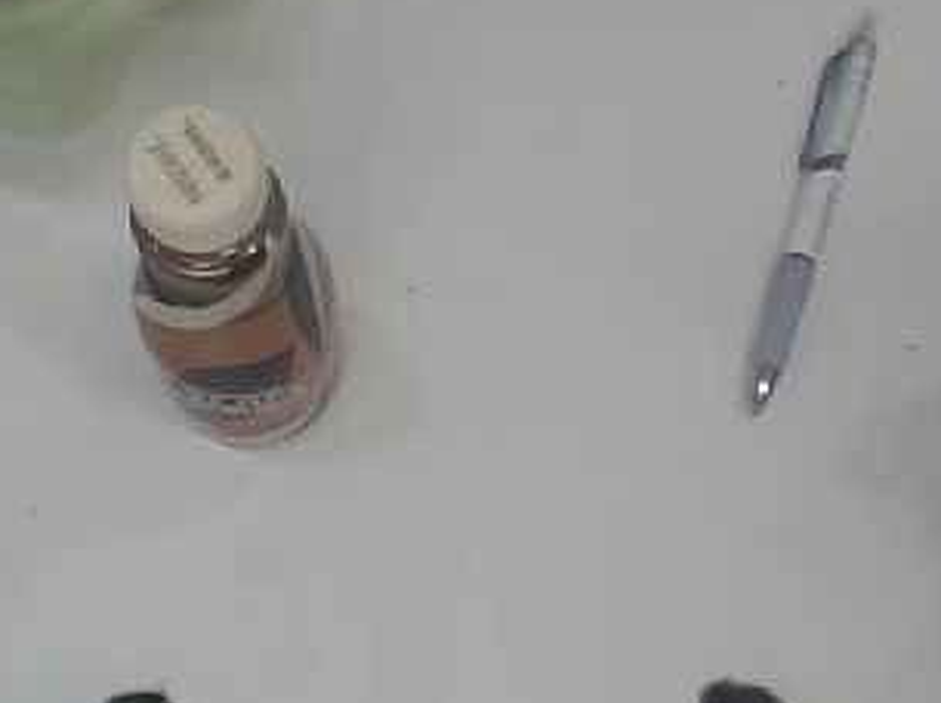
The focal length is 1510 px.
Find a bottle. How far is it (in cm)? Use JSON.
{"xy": [232, 282], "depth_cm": 37.1}
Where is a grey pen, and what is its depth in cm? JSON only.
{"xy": [849, 72], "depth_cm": 52.0}
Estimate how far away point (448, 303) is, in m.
0.507
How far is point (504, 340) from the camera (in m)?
0.504
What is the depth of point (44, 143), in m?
0.521
